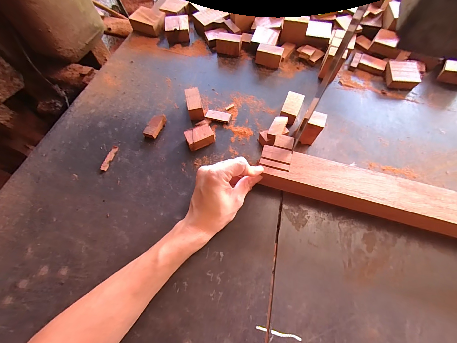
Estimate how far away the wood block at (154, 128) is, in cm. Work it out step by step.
Edge pixels: (162, 114), (147, 137)
Actual size ≈ 5.4 cm
Size in the image = √((162 − 147)² + (137 − 114)²) = 27 px
Focal length ≈ 210 px
Depth = focal length × actual size / size in the image = 210 × 5.4 / 27 = 42.0 cm
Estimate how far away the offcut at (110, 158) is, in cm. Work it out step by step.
Edge pixels: (116, 146), (102, 171)
Actual size ≈ 5.3 cm
Size in the image = √((116 − 102)² + (171 − 146)²) = 29 px
Depth = focal length × actual size / size in the image = 210 × 5.3 / 29 = 38.4 cm
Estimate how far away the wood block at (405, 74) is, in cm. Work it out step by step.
Edge pixels: (385, 74), (420, 74)
Actual size ≈ 7.6 cm
Size in the image = 420 − 385 = 35 px
Depth = focal length × actual size / size in the image = 210 × 7.6 / 35 = 45.6 cm
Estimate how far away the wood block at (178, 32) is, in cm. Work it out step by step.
Edge pixels: (172, 15), (172, 45)
Actual size ≈ 7.3 cm
Size in the image = 45 − 15 = 30 px
Depth = focal length × actual size / size in the image = 210 × 7.3 / 30 = 51.1 cm
